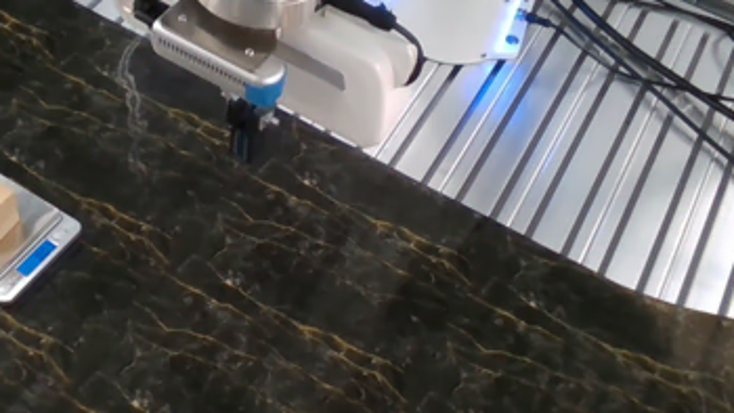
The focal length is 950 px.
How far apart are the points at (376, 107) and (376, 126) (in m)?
0.02
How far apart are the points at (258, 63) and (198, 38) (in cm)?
4.6
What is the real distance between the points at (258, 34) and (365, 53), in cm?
6.3
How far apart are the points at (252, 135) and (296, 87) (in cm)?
8.9
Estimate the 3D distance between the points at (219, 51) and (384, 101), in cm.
11.4
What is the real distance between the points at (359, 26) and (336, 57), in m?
0.02
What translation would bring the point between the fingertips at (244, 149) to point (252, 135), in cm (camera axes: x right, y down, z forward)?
0.8, -0.9, -3.3
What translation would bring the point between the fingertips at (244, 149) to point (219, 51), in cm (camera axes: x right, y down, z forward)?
-1.0, -5.8, -9.5
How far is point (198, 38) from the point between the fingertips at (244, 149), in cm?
11.5
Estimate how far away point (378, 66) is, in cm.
53.3
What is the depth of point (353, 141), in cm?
57.7
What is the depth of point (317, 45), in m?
0.54
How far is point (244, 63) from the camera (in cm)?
58.4
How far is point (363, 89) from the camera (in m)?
0.54
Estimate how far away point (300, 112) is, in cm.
58.6
